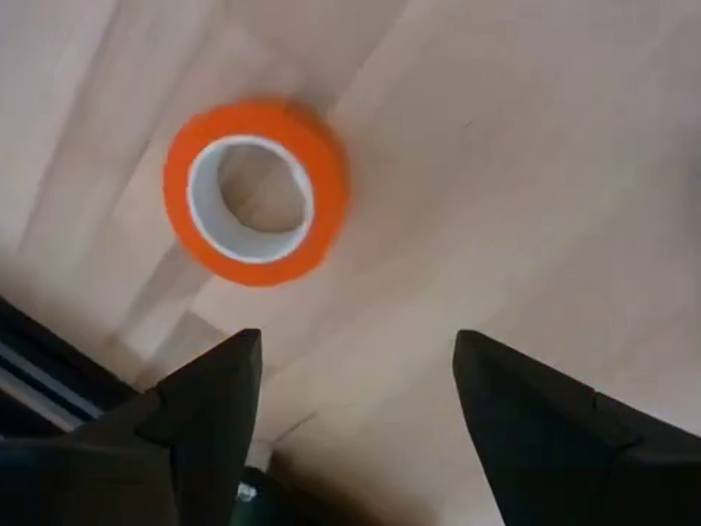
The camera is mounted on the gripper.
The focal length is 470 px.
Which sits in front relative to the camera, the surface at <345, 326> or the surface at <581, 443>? surface at <581, 443>
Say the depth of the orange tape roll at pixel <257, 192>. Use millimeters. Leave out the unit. 174
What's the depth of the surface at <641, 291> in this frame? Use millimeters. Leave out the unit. 175
